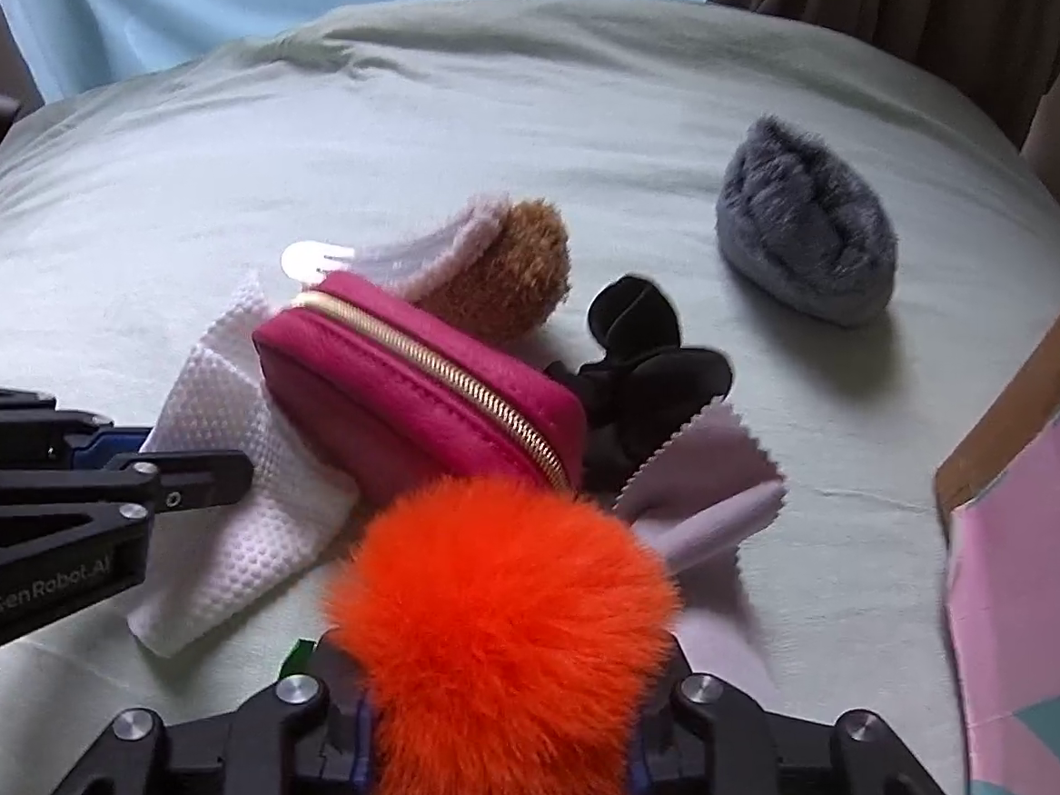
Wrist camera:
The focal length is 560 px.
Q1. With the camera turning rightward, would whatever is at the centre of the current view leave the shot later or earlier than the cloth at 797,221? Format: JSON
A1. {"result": "earlier"}

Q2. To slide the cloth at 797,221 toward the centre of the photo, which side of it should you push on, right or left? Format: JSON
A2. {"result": "right"}

